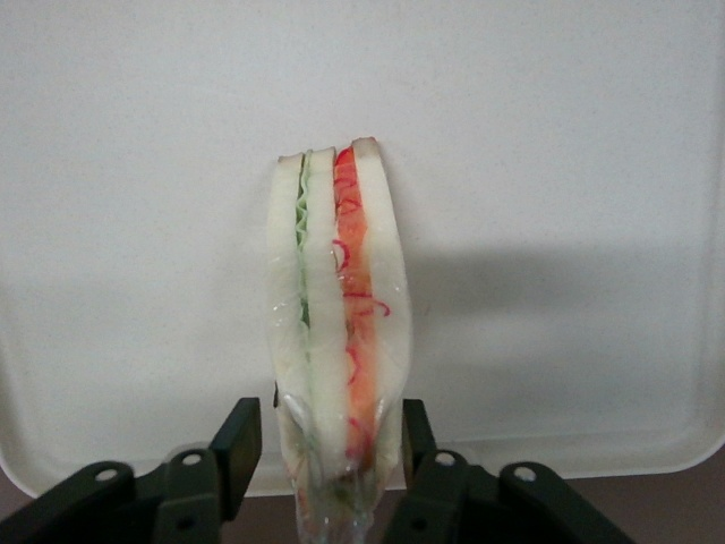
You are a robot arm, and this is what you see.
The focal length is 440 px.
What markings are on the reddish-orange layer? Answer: Thin, curly red lines
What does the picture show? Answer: A plastic-wrapped sandwich on a whitish tray, between the two black fingers of a gripper.
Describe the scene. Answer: A sandwich in clear plastic wrap stands out against a pale tray with rounded corners and a raised rim. Its cut side shows white bread with a green layer and a red-orange layer. Two black gripper fingers reach in from the bottom, one on each side of the sandwich, and a brownish surface shows below the tray.
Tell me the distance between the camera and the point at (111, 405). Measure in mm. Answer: 234 mm.
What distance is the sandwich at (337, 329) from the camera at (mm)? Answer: I'd estimate 151 mm.
